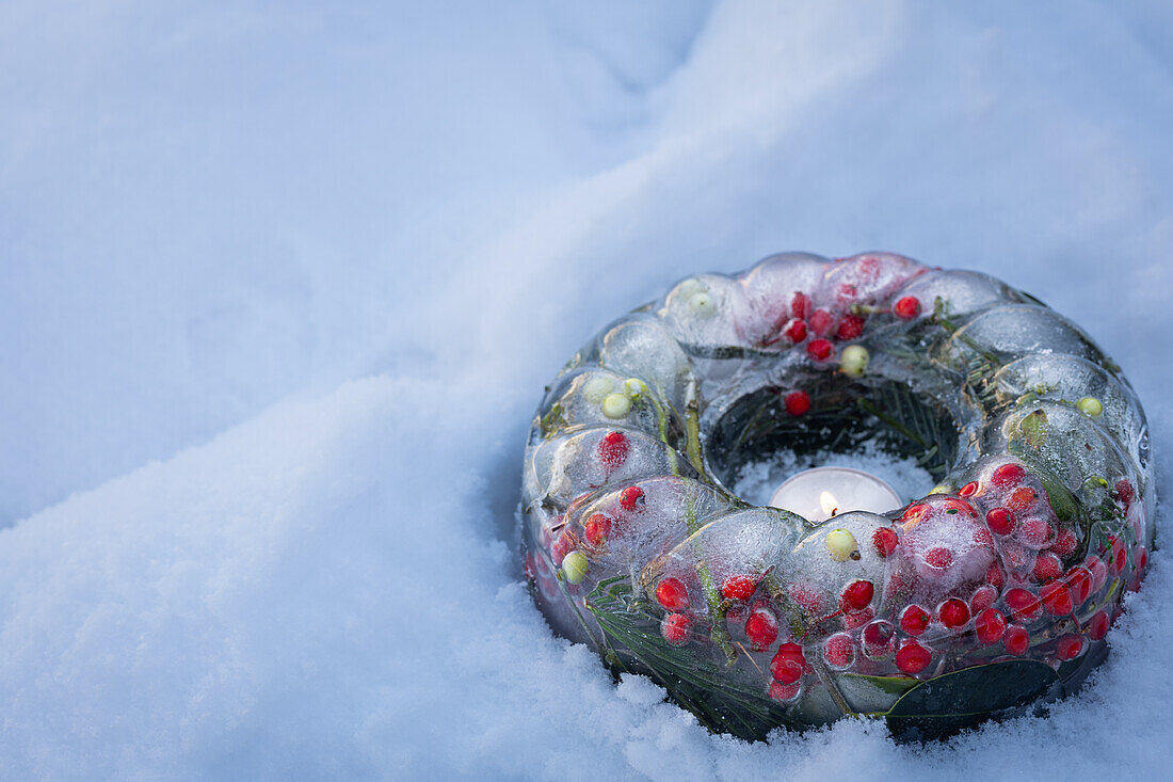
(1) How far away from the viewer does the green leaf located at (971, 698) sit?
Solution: 16.2 inches
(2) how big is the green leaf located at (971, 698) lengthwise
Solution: 2.0 inches
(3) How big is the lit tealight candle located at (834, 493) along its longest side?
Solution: 1.5 inches
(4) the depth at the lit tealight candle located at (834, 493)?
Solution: 17.9 inches
